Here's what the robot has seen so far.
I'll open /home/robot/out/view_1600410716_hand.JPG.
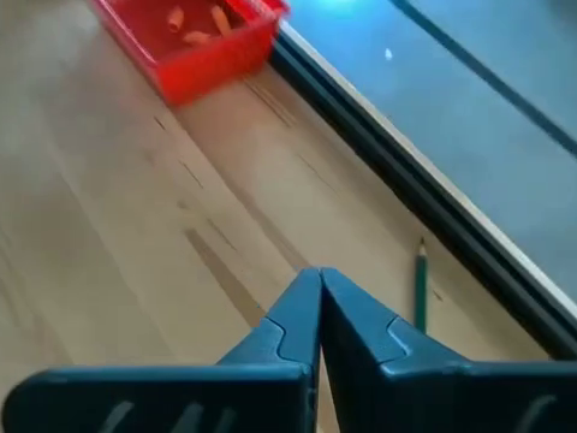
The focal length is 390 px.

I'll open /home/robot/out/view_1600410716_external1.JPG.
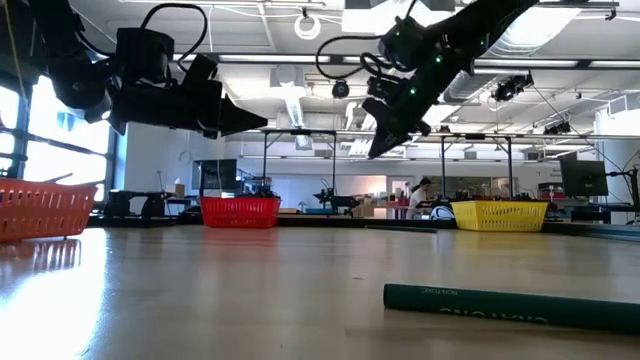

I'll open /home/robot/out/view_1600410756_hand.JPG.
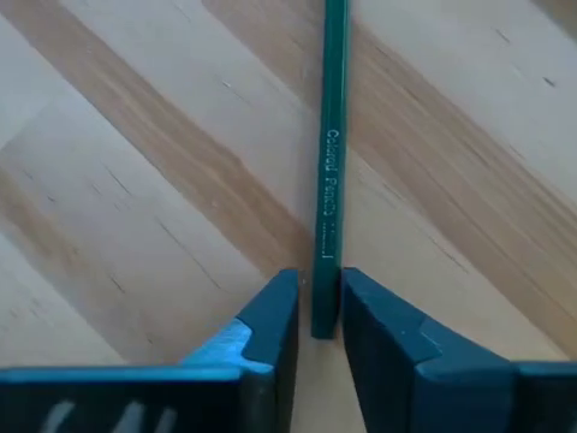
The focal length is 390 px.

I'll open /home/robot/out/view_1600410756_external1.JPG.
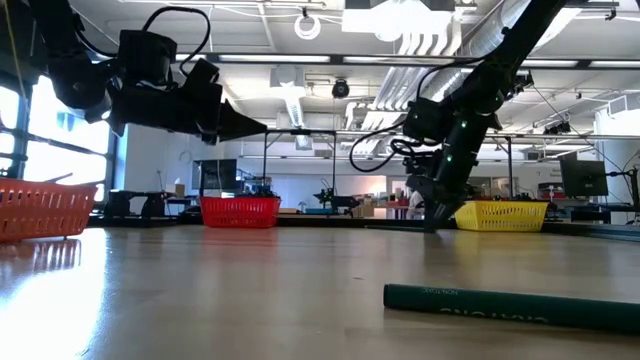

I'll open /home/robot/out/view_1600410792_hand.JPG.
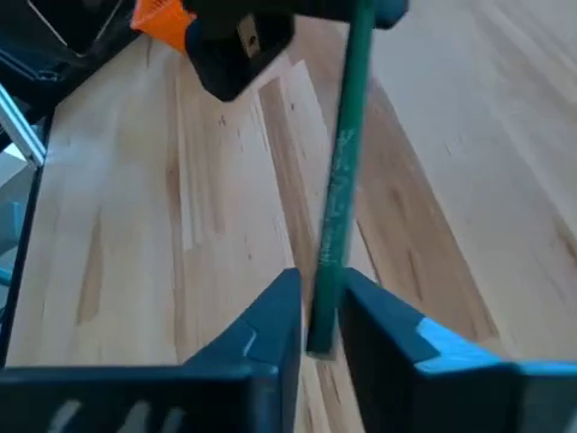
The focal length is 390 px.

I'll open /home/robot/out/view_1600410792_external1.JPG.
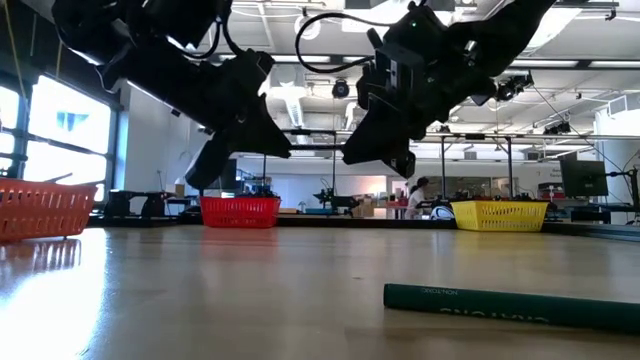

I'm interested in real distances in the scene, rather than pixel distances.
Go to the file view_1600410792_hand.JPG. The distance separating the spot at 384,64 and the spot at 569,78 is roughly 104 mm.
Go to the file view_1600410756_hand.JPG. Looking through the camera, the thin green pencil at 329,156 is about 104 mm away.
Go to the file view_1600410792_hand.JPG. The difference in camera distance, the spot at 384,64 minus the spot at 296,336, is 176 mm.
